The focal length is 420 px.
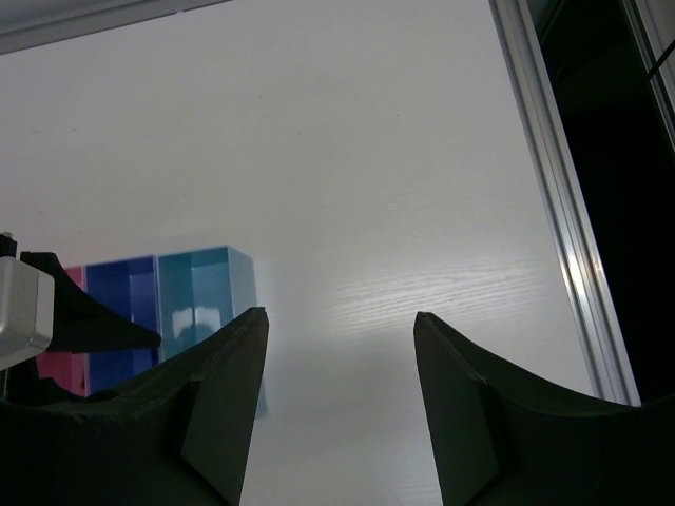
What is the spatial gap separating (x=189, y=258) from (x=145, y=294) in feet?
0.289

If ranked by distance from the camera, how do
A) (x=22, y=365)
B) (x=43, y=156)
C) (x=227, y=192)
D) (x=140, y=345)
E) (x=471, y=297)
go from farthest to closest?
(x=43, y=156), (x=227, y=192), (x=471, y=297), (x=140, y=345), (x=22, y=365)

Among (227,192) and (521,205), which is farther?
(227,192)

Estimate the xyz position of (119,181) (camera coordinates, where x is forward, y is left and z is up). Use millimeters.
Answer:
(490, 268, 91)

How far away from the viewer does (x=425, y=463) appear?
16.11 inches

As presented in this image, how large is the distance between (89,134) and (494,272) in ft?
1.653

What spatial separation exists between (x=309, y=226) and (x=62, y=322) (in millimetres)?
251

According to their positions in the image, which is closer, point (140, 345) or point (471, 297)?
point (140, 345)

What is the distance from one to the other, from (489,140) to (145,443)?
46.4 cm

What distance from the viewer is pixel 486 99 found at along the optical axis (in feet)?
1.511

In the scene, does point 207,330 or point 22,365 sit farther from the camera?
point 207,330

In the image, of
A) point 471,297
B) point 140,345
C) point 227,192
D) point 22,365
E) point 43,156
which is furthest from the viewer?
point 43,156

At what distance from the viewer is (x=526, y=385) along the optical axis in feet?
0.260

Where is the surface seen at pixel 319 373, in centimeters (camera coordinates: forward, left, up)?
(43.3, 2.7, -12.0)

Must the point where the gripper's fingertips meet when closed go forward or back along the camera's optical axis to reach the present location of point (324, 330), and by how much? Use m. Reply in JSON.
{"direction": "forward", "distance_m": 0.291}

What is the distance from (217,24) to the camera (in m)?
0.511

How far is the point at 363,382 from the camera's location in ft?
1.402

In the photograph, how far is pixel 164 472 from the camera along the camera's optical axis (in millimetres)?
64

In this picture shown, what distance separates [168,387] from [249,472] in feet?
1.327

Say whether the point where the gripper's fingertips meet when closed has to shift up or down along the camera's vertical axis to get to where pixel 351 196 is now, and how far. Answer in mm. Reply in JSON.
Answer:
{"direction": "up", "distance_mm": 90}

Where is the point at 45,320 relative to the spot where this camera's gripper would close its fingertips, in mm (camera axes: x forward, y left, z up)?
(40, 135, -7)

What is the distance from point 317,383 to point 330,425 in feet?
0.144

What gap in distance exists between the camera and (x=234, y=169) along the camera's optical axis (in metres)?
0.478

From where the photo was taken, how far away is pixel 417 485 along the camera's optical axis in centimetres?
40.7

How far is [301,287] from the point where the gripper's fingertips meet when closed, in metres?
0.303

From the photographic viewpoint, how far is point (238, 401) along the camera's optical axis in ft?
0.357

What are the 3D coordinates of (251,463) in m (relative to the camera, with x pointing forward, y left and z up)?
(0.426, 0.097, -0.212)
